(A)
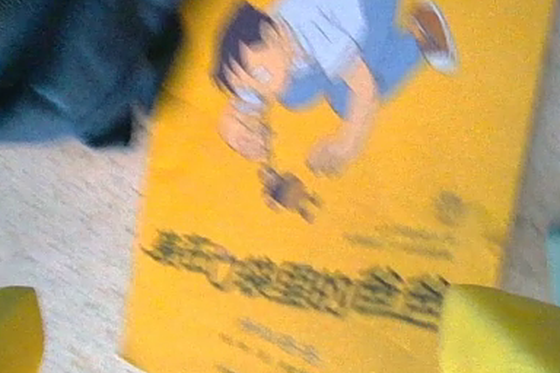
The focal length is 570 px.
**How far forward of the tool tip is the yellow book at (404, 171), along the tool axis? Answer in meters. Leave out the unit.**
0.087

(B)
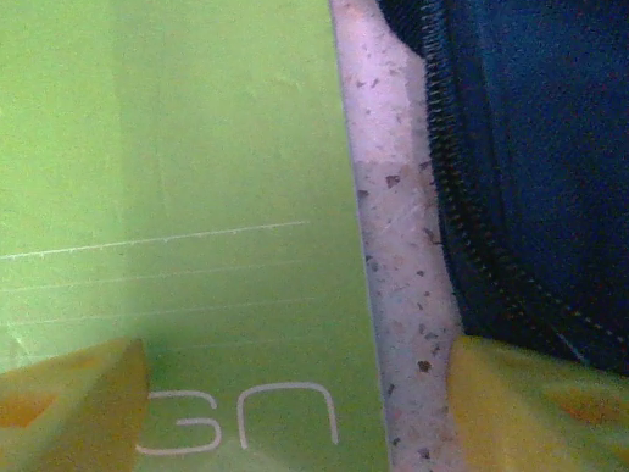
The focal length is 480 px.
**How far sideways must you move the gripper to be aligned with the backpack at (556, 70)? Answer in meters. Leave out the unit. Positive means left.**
-0.050

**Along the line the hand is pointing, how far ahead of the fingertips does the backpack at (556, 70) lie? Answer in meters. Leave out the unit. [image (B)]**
0.023

